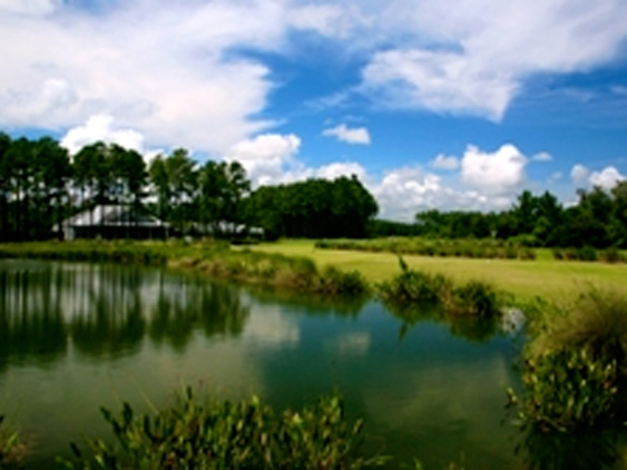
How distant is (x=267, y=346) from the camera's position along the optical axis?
1432 cm

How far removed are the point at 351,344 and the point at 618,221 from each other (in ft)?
157

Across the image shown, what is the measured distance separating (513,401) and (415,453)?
2.86 meters

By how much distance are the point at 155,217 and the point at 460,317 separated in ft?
207

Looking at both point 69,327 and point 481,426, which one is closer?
point 481,426

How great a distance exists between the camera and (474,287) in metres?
19.5

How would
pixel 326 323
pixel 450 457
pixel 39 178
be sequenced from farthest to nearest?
pixel 39 178 → pixel 326 323 → pixel 450 457

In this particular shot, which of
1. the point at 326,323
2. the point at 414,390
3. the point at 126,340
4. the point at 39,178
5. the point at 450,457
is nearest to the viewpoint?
the point at 450,457

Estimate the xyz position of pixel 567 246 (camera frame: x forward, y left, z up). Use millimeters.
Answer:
(48198, -21167, -981)

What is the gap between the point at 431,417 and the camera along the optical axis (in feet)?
30.0

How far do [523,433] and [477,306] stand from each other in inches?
429

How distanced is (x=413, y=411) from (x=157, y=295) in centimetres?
1722

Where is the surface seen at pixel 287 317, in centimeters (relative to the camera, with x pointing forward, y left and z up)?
(1887, 82, -268)

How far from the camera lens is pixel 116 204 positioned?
74.1m

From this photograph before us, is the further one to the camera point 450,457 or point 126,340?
point 126,340

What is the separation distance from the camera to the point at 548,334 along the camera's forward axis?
35.7 ft

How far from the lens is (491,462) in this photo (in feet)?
24.4

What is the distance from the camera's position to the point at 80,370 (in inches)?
465

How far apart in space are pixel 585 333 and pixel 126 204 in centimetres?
6779

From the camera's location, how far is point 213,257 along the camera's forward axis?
36712 mm

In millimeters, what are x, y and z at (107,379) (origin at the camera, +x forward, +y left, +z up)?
(11116, 3873, -2715)

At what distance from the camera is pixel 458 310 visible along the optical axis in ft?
64.1

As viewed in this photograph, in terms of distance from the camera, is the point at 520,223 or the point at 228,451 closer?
the point at 228,451
